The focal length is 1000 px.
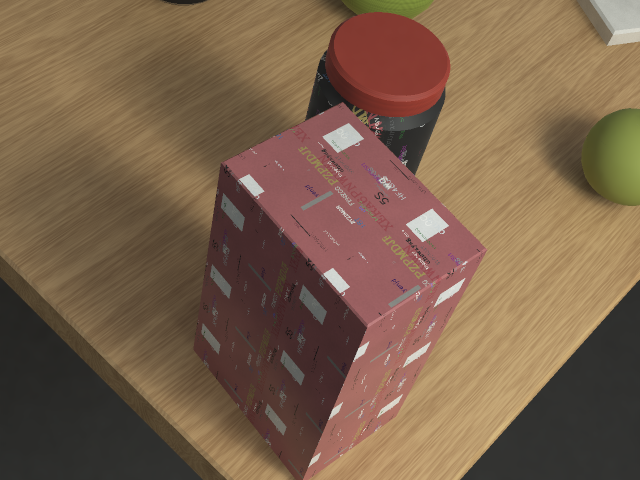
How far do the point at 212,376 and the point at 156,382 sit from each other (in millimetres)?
30

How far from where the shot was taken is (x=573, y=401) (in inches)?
52.12

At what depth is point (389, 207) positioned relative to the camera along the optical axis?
410 millimetres

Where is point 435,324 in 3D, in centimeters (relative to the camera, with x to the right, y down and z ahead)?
(5.1, 3.8, 44.2)

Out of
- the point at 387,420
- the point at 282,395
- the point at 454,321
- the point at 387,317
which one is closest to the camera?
the point at 387,317

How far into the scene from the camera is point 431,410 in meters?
0.542

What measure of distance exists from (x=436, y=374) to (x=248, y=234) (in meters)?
0.183

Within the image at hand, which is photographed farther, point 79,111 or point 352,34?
point 79,111

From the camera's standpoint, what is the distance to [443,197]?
631 millimetres

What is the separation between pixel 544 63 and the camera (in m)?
0.721

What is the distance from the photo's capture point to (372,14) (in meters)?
0.503

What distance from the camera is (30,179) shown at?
583 mm

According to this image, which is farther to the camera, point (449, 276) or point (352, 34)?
point (352, 34)

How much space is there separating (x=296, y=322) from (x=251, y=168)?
0.223 ft

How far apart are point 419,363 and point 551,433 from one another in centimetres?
87.2

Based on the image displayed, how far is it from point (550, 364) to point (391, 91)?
0.199m

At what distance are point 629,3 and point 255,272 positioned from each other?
45.9 centimetres

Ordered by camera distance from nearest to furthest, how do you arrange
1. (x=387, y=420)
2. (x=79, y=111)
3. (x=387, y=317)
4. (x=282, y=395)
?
(x=387, y=317) → (x=282, y=395) → (x=387, y=420) → (x=79, y=111)

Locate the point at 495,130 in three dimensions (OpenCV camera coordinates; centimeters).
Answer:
(11.9, -7.4, 67.3)

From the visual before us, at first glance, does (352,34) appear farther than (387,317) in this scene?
Yes

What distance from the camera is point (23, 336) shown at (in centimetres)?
123.9

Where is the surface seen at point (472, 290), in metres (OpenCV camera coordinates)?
(0.091, 0.030, 0.593)

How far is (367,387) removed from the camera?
0.445 meters
